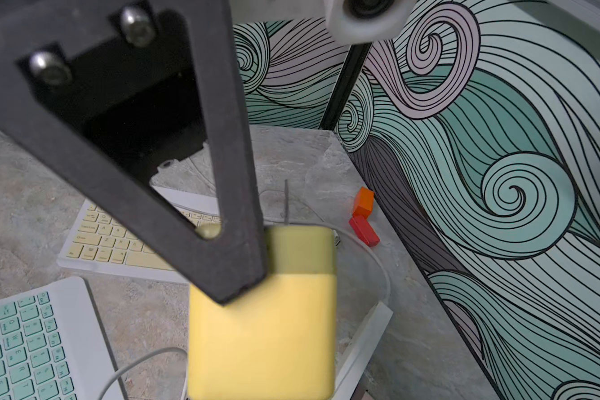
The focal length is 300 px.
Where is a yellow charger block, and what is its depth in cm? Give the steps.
Position in the image: (263, 345)
Edge pixels: (189, 313), (336, 316)
Apparent size = √((336 − 189)² + (316 − 313)²) = 147 px
Real size ≈ 4.0 cm
Distance = focal length × real size / apparent size = 300 × 4.0 / 147 = 8.2 cm
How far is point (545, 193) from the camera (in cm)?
42.2
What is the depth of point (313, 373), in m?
0.080
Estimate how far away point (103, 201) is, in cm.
7.2
